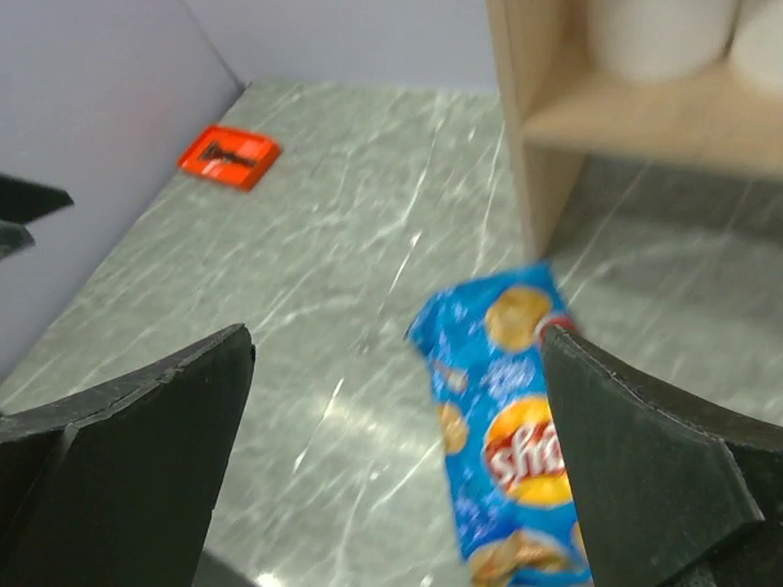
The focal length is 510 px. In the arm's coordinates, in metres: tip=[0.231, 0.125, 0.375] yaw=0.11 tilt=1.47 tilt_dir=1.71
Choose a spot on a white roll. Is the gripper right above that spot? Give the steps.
White roll: pixel (659, 22)
Spot straight below the gripper: (529, 516)
Error right in the image ≈ 0.155 m
Error up in the image ≈ 0.288 m
Image right, in the arm's axes = (cos(yaw), sin(yaw)) = (cos(0.11), sin(0.11)) = (0.994, 0.110)
Image up, in the arm's axes = (-sin(yaw), cos(yaw)) = (-0.110, 0.994)
Move = error right · image right + error up · image up = 0.155 · (0.994, 0.110) + 0.288 · (-0.110, 0.994) = (0.122, 0.303) m
Target = tip + move = (0.231, 0.125) + (0.122, 0.303) = (0.353, 0.428) m
Length of the move = √(0.122² + 0.303²) = 0.327 m
Lined up (within 0.02 m)? 0.327 ≥ 0.02, so no
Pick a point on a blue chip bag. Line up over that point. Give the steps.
Blue chip bag: pixel (476, 334)
Spot straight below the gripper: (529, 516)
Error right in the image ≈ -0.033 m
Error up in the image ≈ 0.171 m
Image right, in the arm's axes = (cos(yaw), sin(yaw)) = (cos(0.11), sin(0.11)) = (0.994, 0.110)
Image up, in the arm's axes = (-sin(yaw), cos(yaw)) = (-0.110, 0.994)
Move = error right · image right + error up · image up = -0.033 · (0.994, 0.110) + 0.171 · (-0.110, 0.994) = (-0.052, 0.166) m
Target = tip + move = (0.231, 0.125) + (-0.052, 0.166) = (0.179, 0.291) m
Length of the move = √((-0.052)² + 0.166²) = 0.174 m
Already lined up (within 0.02 m)? 0.174 ≥ 0.02, so no
